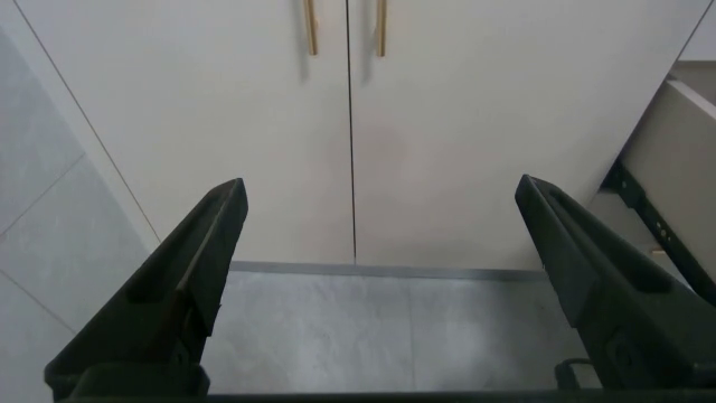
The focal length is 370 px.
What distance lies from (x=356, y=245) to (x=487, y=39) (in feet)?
1.52

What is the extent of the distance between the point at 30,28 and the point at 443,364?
0.90 m

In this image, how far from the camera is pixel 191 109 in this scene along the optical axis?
1.825ft

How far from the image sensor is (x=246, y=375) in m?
0.78

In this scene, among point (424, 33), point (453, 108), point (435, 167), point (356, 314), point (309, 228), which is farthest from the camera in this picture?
point (356, 314)

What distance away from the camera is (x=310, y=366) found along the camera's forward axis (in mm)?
792

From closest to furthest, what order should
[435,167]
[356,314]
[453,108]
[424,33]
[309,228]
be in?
[424,33] → [453,108] → [435,167] → [309,228] → [356,314]

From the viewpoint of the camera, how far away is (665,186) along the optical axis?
51.2 cm

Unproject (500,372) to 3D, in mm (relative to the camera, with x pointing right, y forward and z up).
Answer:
(302, 770, -346)

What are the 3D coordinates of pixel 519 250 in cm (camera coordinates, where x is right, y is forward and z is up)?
(33.9, 76.5, -8.7)

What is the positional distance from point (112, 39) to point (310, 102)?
27.6 centimetres

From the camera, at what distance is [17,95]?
506 millimetres

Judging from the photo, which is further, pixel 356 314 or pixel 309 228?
pixel 356 314

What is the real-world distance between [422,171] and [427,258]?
247mm

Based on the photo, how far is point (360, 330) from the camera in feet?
2.78

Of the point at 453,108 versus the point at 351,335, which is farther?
the point at 351,335

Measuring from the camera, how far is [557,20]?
1.455 ft

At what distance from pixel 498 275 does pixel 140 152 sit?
32.39 inches

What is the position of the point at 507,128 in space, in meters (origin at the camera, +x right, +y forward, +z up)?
(0.228, 0.556, 0.123)

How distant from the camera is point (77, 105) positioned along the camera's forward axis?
56.1 cm

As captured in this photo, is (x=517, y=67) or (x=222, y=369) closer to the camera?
(x=517, y=67)

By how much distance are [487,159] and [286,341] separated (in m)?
0.58

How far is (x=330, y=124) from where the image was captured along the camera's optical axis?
0.57 m
